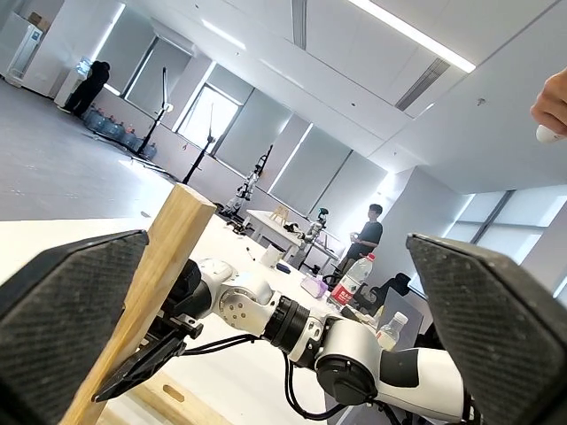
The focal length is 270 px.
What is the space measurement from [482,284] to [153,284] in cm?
21.5

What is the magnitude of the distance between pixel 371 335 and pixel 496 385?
0.896 feet

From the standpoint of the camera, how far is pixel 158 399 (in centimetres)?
32.4

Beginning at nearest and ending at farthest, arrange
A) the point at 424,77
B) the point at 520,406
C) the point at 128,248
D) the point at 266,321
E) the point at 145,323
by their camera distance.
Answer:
the point at 520,406
the point at 128,248
the point at 145,323
the point at 266,321
the point at 424,77

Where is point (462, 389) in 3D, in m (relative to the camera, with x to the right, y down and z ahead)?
(0.173, 0.157, 0.258)

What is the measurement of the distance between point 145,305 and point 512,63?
2.716 metres

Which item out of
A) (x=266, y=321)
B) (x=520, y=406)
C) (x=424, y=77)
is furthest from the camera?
(x=424, y=77)

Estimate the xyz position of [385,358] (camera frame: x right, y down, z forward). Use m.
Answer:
(0.114, 0.146, 0.297)

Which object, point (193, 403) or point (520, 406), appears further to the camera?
point (193, 403)

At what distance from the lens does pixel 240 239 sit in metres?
1.329

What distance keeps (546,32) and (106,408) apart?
102.48 inches

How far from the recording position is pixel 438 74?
238.3 centimetres

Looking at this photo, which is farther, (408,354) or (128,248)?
(408,354)

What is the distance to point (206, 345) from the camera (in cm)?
32.6

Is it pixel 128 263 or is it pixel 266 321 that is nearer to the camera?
pixel 128 263

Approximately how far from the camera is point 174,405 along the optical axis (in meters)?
0.325

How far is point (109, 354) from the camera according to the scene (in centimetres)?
21.1

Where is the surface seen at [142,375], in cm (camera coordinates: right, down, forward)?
(-12.1, 12.9, 23.2)

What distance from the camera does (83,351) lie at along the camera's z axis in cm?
6.5

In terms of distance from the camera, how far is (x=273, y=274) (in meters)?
1.135

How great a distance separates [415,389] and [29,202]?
243.4cm

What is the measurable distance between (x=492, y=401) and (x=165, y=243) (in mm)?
209

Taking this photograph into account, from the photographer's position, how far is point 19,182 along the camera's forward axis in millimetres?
1935
